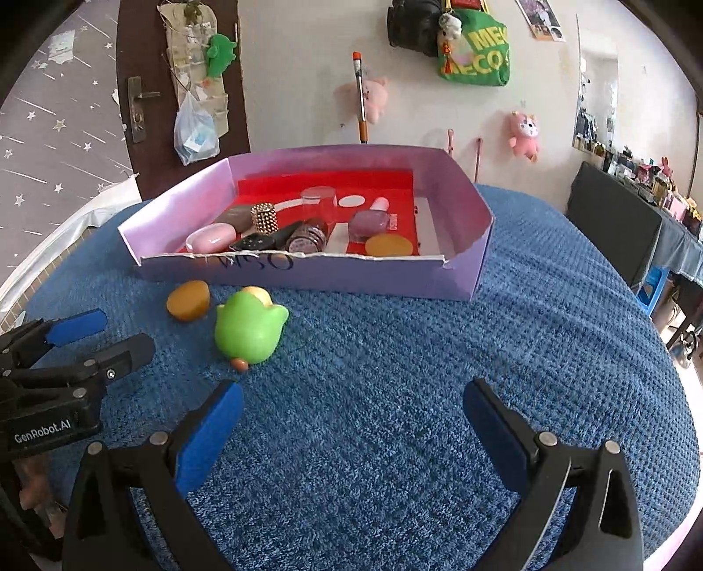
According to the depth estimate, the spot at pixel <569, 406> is 5 in from the camera.
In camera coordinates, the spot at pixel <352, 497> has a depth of 4 in.
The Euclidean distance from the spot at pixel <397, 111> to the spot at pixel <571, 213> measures 42 in.
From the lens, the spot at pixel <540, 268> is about 9 in away.
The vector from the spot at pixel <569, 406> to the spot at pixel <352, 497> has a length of 5 in.
